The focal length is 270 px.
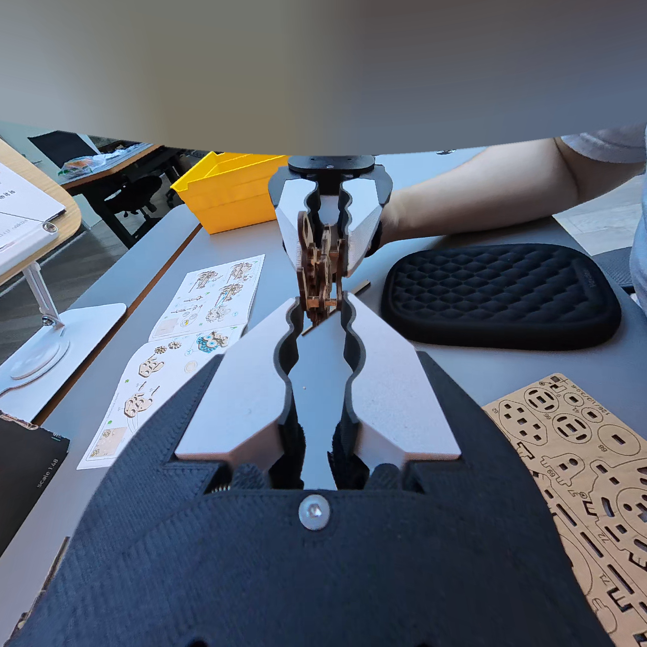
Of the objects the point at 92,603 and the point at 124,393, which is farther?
the point at 124,393

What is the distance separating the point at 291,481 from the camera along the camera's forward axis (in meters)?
0.19

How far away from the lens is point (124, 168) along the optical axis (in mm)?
1912

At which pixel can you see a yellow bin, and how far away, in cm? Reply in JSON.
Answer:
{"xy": [231, 196], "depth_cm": 48.3}

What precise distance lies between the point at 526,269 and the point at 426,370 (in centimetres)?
23.5

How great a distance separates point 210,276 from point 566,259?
44.2cm

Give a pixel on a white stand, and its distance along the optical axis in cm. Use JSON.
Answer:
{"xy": [52, 336], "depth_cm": 41.7}

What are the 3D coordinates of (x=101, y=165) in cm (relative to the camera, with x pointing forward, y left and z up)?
(196.4, 160.5, 114.5)

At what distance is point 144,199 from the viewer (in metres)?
2.45

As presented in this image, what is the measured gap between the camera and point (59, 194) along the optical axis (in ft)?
1.18

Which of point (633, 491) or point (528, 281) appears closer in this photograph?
point (633, 491)

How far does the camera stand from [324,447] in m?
0.21

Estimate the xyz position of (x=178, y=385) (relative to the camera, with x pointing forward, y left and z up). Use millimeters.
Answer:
(285, 152, -65)

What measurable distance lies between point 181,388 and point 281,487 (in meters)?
0.15

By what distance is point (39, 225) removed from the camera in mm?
317

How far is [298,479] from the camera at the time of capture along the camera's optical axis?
19.4 cm

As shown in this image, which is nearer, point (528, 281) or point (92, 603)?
point (92, 603)

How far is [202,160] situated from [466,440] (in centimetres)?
69.3

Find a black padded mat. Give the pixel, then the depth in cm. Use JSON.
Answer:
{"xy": [497, 294], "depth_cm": 24.2}

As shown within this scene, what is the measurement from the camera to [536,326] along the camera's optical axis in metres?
0.21

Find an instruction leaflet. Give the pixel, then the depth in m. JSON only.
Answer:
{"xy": [196, 332], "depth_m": 0.338}
